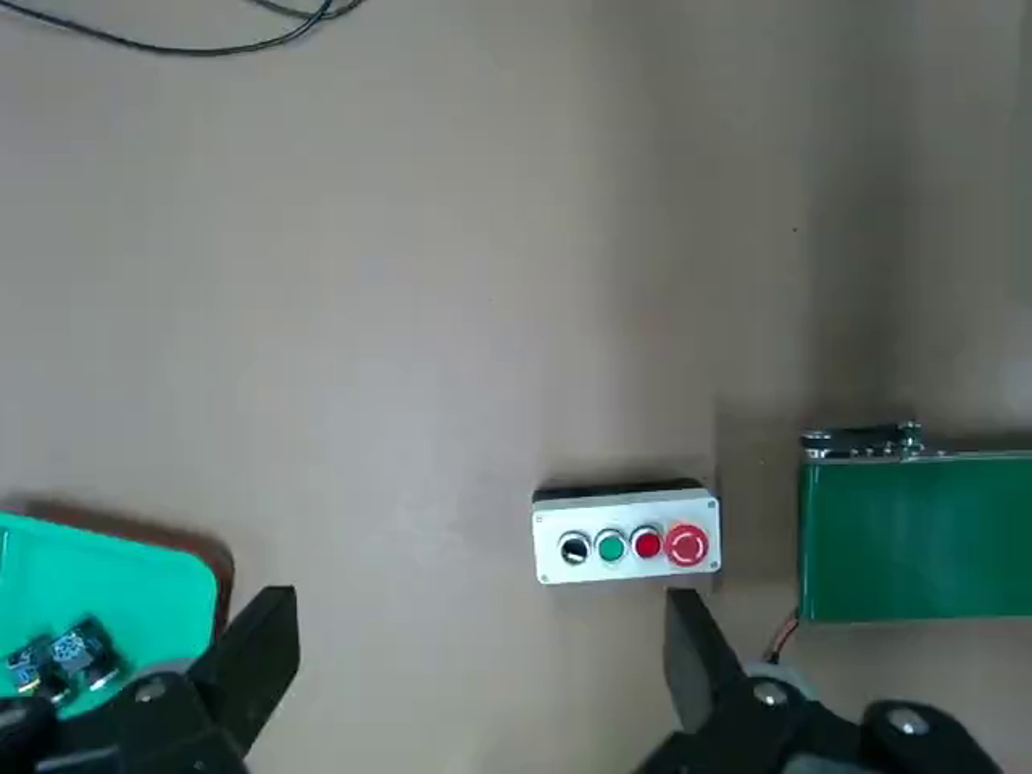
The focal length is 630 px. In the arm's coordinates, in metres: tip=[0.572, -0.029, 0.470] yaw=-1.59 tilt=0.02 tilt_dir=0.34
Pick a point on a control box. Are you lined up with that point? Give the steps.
Control box: at (628, 534)
Going straight down, the gripper lands at: (521, 395)
Error right in the picture: about 0.097 m
Error up in the picture: about -0.121 m
Picture right, in the arm's axes = (cos(yaw), sin(yaw)) = (cos(-1.59), sin(-1.59)) = (-0.019, -1.000)
Picture up, in the arm's axes = (-sin(yaw), cos(yaw)) = (1.000, -0.019)
Move = error right * picture right + error up * picture up = 0.097 * (-0.019, -1.000) + (-0.121) * (1.000, -0.019) = (-0.123, -0.095) m
Target = tip + move = (0.572, -0.029) + (-0.123, -0.095) = (0.449, -0.124) m
Distance to move = sqrt((-0.123)^2 + (-0.095)^2) = 0.155 m
Lined up (within 0.02 m)? 0.155 >= 0.02, so no
